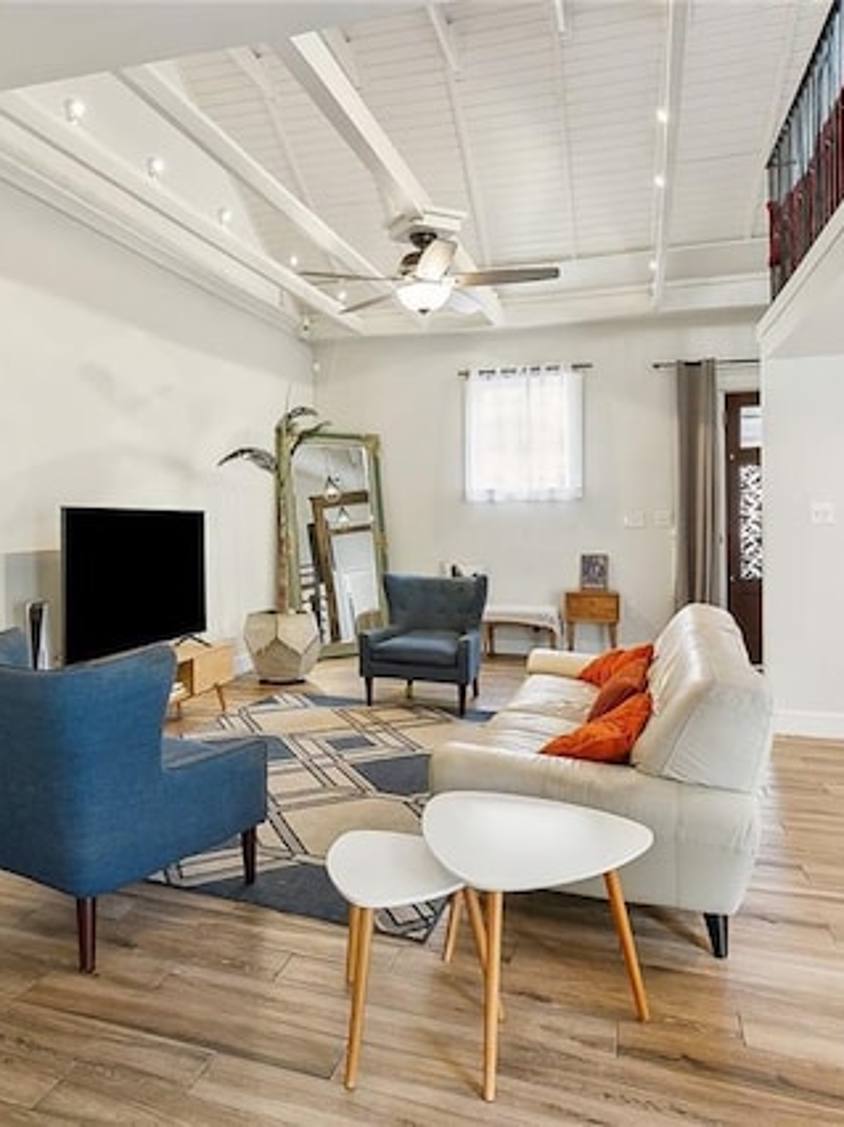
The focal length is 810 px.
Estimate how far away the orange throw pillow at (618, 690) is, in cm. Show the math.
Edge pixels: (587, 715), (647, 677)
True size ≈ 27.0 cm
Size in the image = √((647 − 587)² + (715 − 677)²) = 71 px
Depth = focal length × true size ÷ size in the image = 810 × 27.0 ÷ 71 = 308.0 cm
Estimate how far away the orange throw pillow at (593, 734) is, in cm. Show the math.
Edge pixels: (541, 753), (650, 693)
True size ≈ 39.0 cm
Size in the image = √((650 − 541)² + (753 − 693)²) = 124 px
Depth = focal length × true size ÷ size in the image = 810 × 39.0 ÷ 124 = 254.8 cm
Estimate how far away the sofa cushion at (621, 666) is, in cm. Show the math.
Edge pixels: (582, 668), (651, 666)
True size ≈ 33.4 cm
Size in the image = √((651 − 582)² + (668 − 666)²) = 69 px
Depth = focal length × true size ÷ size in the image = 810 × 33.4 ÷ 69 = 392.1 cm
